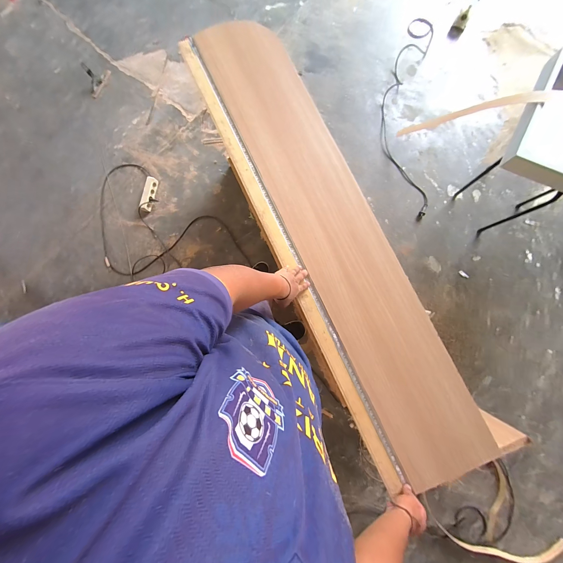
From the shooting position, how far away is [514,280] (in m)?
1.230

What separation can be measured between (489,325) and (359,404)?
3.508 ft

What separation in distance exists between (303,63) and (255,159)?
1.376 meters

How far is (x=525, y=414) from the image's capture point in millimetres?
1192

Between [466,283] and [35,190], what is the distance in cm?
277.4

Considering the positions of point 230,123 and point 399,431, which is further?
point 230,123

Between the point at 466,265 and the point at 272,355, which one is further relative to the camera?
the point at 466,265

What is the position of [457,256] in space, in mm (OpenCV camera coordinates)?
(974, -136, 1326)

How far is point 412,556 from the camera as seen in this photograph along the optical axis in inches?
45.28

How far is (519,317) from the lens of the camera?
1228mm

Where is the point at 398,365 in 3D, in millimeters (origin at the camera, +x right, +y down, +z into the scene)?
(317, 229, 651)

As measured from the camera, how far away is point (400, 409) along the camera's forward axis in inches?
25.18

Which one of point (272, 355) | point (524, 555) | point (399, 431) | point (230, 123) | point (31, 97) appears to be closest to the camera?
point (272, 355)

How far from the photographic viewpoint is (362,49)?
1.515m

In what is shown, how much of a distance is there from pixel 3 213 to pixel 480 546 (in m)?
3.300

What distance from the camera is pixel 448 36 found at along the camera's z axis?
1461 millimetres

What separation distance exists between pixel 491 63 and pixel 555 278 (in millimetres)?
1269

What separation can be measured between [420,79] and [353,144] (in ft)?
1.624

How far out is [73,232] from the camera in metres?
1.515

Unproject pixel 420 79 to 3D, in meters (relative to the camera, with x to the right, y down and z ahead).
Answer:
(0.836, -1.212, 1.441)

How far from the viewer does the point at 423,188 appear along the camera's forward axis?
135.4 cm

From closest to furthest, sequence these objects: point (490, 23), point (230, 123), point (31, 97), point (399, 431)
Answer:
point (399, 431)
point (230, 123)
point (490, 23)
point (31, 97)
